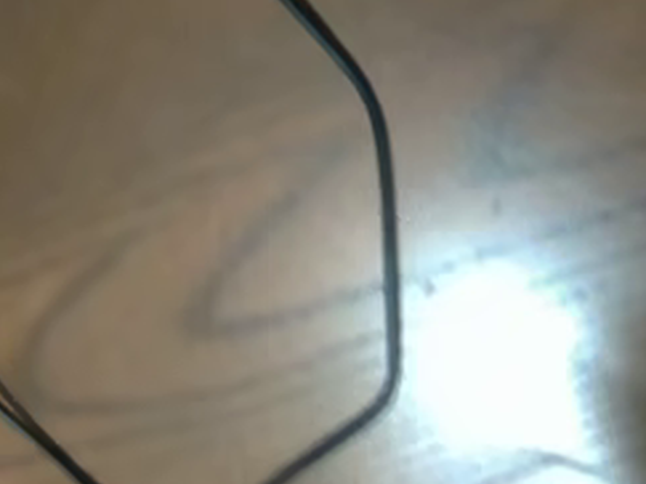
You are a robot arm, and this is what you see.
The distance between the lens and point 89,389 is 0.40 m.
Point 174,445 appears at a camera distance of 0.40 m.
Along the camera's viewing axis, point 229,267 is 0.36 m out.
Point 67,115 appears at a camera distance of 0.36 m.
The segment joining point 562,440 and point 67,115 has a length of 0.24 m.
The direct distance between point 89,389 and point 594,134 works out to 0.25 m.
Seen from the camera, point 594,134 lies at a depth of 0.31 m.
